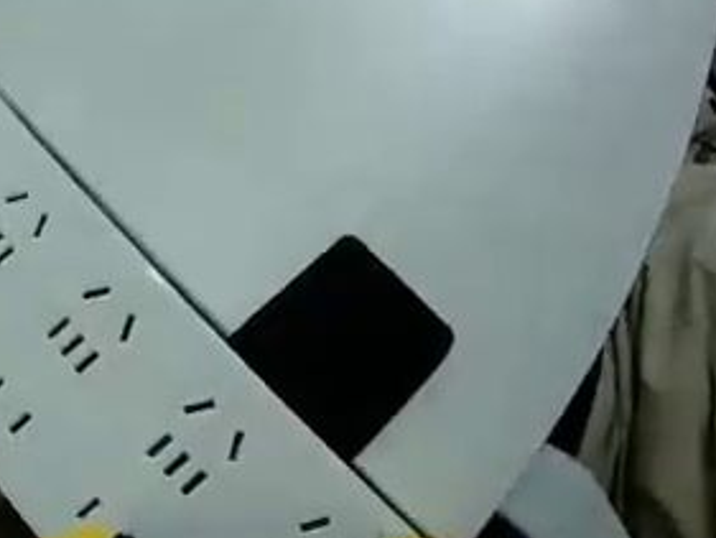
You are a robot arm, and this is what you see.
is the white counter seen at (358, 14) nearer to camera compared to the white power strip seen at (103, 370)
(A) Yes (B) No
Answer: (B) No
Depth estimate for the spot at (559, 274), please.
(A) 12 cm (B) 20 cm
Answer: (B) 20 cm
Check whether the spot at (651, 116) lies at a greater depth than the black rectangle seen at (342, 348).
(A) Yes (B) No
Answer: (A) Yes
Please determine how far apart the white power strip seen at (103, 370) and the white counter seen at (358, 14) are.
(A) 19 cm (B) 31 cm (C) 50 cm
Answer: (A) 19 cm
